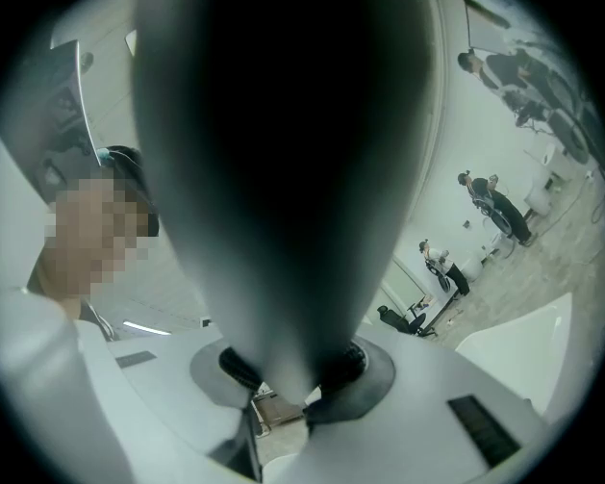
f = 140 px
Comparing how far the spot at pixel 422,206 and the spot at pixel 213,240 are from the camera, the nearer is the spot at pixel 213,240.
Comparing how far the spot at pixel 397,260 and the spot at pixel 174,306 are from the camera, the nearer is the spot at pixel 174,306.
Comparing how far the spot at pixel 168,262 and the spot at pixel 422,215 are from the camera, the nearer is the spot at pixel 168,262.
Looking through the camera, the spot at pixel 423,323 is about 2.28 m away.
